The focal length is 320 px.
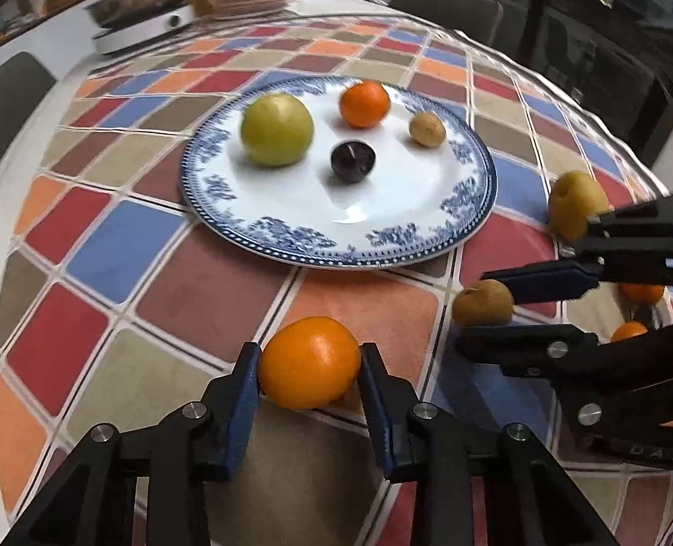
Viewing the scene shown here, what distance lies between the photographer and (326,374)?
0.337 ft

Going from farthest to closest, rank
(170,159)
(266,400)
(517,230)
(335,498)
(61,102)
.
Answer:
1. (61,102)
2. (170,159)
3. (517,230)
4. (266,400)
5. (335,498)

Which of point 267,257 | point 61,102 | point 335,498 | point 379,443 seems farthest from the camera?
point 61,102

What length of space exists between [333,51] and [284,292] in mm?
374

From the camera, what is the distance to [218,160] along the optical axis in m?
0.20

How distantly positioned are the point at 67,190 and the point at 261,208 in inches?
7.51

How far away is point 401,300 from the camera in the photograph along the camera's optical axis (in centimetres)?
15.4

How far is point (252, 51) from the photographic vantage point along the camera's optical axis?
360 millimetres

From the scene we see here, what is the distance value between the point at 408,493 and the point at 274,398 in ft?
0.23

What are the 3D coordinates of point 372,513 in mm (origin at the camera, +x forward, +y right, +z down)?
(100, 17, 95)

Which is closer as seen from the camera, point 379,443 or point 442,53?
point 379,443

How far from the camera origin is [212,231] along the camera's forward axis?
0.17 m

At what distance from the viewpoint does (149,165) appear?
0.684 ft

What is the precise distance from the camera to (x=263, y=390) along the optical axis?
110 millimetres

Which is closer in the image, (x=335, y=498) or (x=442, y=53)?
(x=335, y=498)

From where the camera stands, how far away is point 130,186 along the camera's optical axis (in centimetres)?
19.4

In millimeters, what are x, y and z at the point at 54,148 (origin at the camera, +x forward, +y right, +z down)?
(235, -317, -144)

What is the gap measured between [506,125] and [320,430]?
1.056 ft

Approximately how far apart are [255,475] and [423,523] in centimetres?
8.4

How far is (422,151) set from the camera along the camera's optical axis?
0.22 metres

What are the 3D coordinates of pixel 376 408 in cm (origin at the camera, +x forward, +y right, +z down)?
(8.9, 1.2, 4.0)

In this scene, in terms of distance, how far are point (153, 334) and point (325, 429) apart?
93 millimetres

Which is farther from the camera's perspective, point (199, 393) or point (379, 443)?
point (199, 393)
